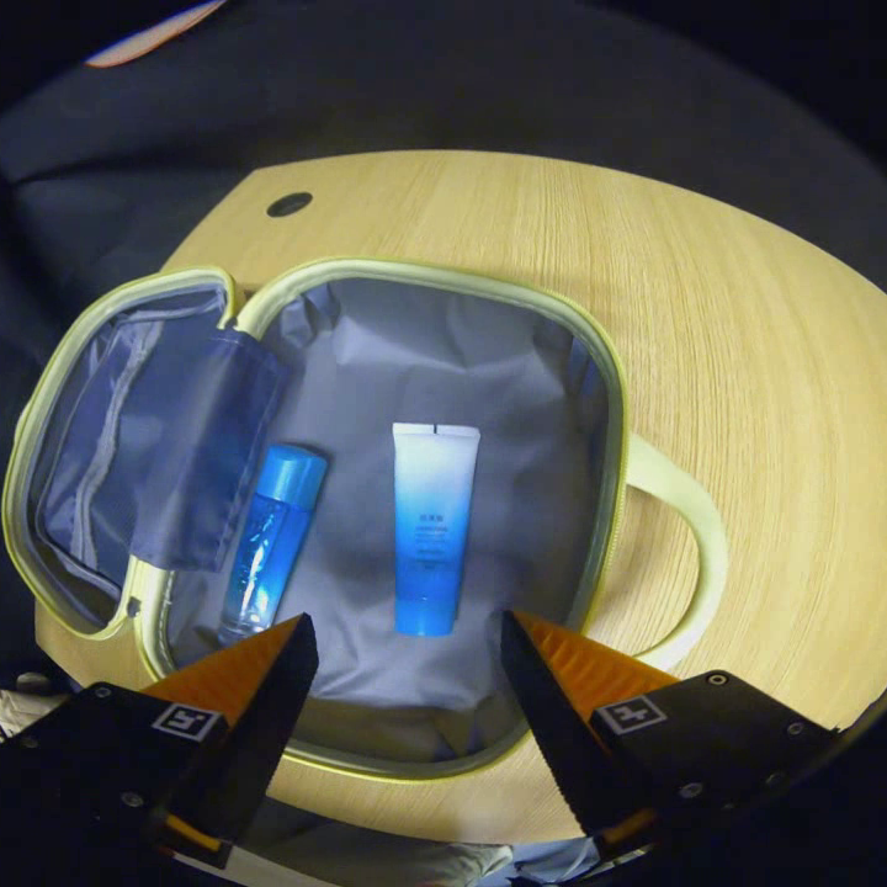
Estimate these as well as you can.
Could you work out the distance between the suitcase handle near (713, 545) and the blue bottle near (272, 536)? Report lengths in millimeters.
It's about 224 mm.
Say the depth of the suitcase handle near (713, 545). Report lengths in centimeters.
12.4 cm or so.
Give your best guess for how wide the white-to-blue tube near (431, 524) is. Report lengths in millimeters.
Around 37 mm, I'd say.
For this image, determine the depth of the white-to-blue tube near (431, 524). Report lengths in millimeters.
Looks like 200 mm.
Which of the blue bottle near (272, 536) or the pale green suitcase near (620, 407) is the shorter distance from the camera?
The pale green suitcase is closer to the camera.
